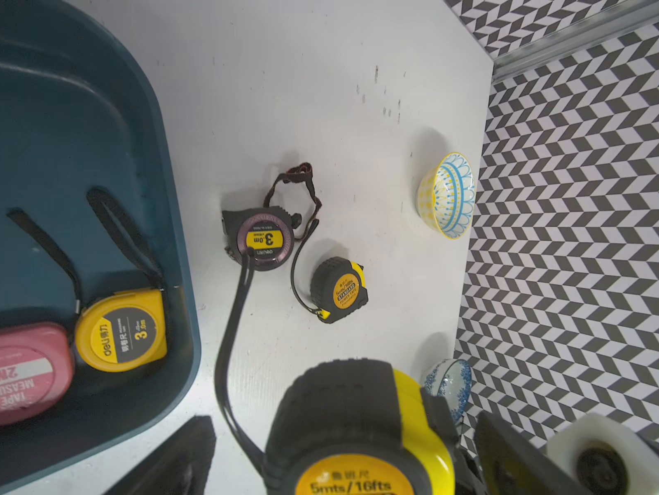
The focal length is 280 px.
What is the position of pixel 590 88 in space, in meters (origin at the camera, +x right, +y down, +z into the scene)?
(0.473, -0.272, 0.526)

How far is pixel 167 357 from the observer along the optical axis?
0.246m

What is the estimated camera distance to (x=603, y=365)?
1.620ft

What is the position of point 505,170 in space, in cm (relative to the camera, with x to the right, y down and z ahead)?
(38.4, -15.7, 62.0)

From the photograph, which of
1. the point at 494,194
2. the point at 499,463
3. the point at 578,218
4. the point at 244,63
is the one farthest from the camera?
the point at 494,194

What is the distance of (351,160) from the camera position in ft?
1.283

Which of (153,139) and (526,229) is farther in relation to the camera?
(526,229)

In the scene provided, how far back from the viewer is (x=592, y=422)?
11.2 centimetres

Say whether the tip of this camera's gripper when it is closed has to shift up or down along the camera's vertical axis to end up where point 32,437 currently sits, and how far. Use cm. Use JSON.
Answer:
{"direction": "down", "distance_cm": 7.4}

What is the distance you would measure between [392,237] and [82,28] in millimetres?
402

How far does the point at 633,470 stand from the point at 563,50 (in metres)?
0.703

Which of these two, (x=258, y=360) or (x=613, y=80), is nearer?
(x=258, y=360)

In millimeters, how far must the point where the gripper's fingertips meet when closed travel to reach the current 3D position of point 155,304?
203

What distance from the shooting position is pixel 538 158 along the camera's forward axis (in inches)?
22.73

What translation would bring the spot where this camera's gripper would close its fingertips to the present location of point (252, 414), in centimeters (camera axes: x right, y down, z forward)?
(-9.0, 13.4, 22.9)

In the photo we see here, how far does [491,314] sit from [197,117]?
0.669 m

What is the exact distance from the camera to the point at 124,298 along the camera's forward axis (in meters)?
0.218

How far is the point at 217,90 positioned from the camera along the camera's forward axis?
27.5 centimetres

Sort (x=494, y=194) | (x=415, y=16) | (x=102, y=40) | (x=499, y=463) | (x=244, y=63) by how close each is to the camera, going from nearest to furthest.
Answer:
(x=499, y=463) < (x=102, y=40) < (x=244, y=63) < (x=415, y=16) < (x=494, y=194)

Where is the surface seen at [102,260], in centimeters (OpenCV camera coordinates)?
(-18.5, 1.1, 22.0)

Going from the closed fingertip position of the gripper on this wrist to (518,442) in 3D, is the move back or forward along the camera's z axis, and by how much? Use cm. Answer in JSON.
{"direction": "back", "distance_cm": 2.1}

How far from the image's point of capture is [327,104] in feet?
1.178

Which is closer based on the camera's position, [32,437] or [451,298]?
[32,437]

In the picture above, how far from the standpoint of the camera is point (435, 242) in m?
0.562

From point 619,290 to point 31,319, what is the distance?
2.539 ft

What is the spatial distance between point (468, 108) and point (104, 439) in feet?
2.391

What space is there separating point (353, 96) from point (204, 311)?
0.317 metres
